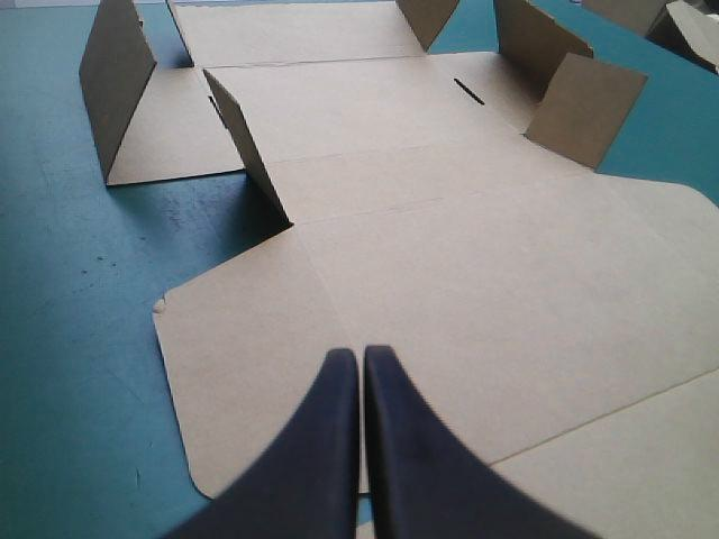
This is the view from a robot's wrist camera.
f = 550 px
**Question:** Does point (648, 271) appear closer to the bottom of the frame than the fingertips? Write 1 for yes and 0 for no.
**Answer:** 0

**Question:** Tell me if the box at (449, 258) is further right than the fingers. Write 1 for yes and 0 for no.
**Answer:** 1

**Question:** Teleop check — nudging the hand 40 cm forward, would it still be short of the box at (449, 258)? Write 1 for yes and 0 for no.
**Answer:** 0

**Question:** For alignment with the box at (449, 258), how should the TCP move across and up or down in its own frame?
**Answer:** right: 7.0 cm, down: 8.3 cm

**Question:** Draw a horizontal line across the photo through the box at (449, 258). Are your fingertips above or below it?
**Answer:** below

